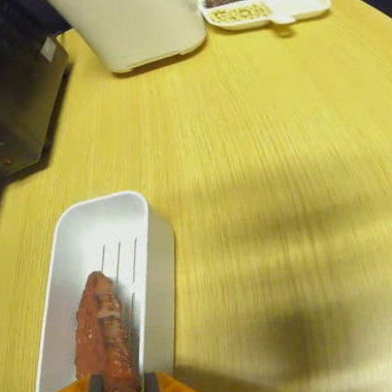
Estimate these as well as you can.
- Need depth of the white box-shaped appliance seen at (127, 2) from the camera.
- Roughly 27.2cm from the viewpoint.
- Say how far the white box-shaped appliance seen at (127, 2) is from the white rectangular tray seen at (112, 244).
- The distance is about 26.1cm.
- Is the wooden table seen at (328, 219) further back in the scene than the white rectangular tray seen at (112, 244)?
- No.
